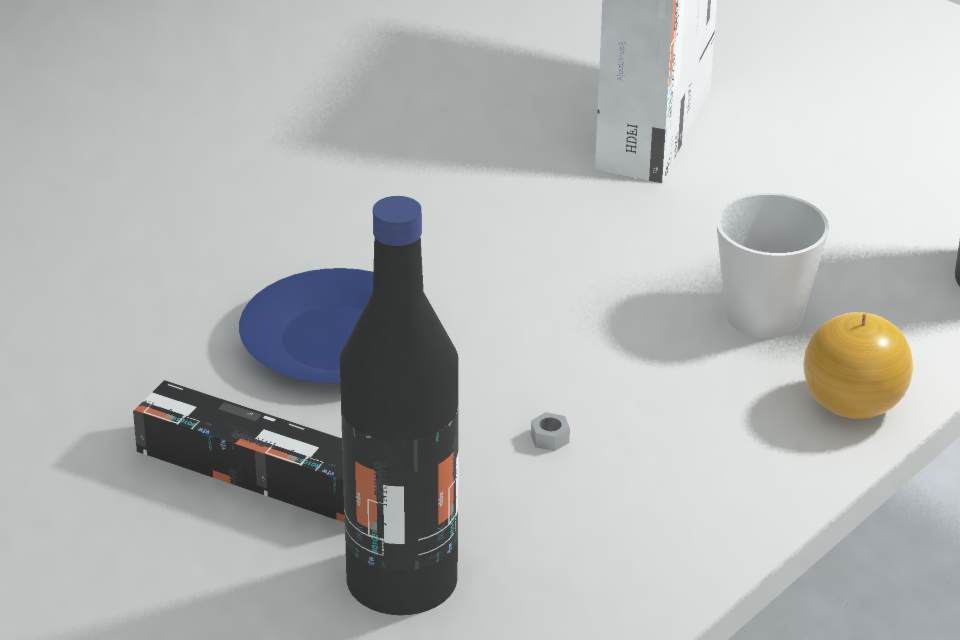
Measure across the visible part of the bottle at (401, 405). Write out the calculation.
True size ≈ 7.5 cm
Endpoints: (341, 405), (458, 405)
Size in the image = 458 - 341 = 117 px
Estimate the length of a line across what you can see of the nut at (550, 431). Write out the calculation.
True size ≈ 2.8 cm
Endpoints: (531, 431), (569, 431)
Size in the image = 569 - 531 = 38 px
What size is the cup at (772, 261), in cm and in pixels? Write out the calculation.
True size ≈ 11.2 cm
Endpoints: (772, 193), (772, 337)
Size in the image = 337 - 193 = 144 px
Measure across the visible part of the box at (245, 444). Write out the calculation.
True size ≈ 5.4 cm
Endpoints: (233, 483), (257, 411)
Size in the image = √((257 - 233)² + (483 - 411)²) = 76 px
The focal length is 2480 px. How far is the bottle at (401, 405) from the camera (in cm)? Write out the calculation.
Distance from the camera = focal length × true size / size in the image = 2480 × 7.5 / 117 = 159.0 cm
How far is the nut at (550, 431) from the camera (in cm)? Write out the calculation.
Distance from the camera = focal length × true size / size in the image = 2480 × 2.8 / 38 = 182.7 cm
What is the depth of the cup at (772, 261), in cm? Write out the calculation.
Distance from the camera = focal length × true size / size in the image = 2480 × 11.2 / 144 = 192.9 cm
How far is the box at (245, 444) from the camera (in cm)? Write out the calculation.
Distance from the camera = focal length × true size / size in the image = 2480 × 5.4 / 76 = 176.2 cm
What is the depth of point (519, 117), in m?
2.178
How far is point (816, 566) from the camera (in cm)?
271.6
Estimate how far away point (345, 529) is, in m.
1.656
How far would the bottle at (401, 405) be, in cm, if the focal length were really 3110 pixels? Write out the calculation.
Distance from the camera = focal length × true size / size in the image = 3110 × 7.5 / 117 = 199.4 cm
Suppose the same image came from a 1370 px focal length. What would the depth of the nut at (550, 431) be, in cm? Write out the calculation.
Distance from the camera = focal length × true size / size in the image = 1370 × 2.8 / 38 = 100.9 cm
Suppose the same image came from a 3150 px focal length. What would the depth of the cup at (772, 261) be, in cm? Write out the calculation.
Distance from the camera = focal length × true size / size in the image = 3150 × 11.2 / 144 = 245.0 cm
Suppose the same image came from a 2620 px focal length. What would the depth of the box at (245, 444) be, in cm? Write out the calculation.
Distance from the camera = focal length × true size / size in the image = 2620 × 5.4 / 76 = 186.2 cm
